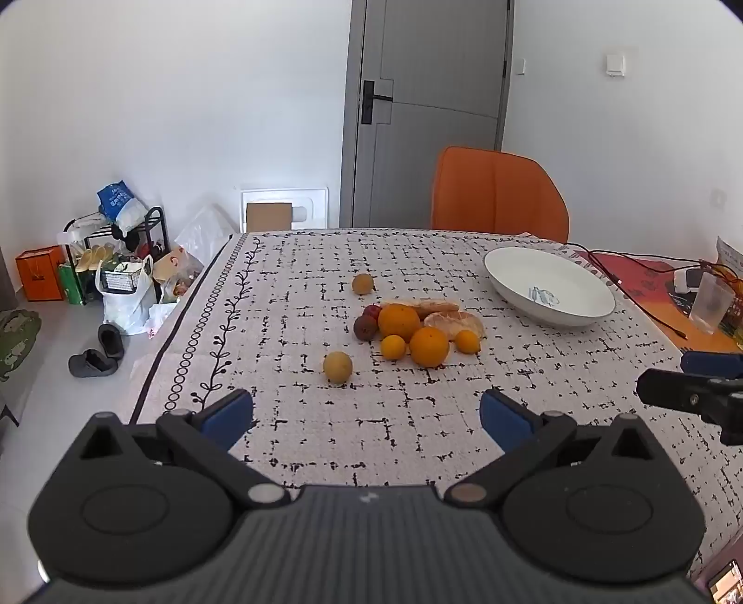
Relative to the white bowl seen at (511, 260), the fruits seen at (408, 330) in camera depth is closer.
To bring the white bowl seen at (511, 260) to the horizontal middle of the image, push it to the left.
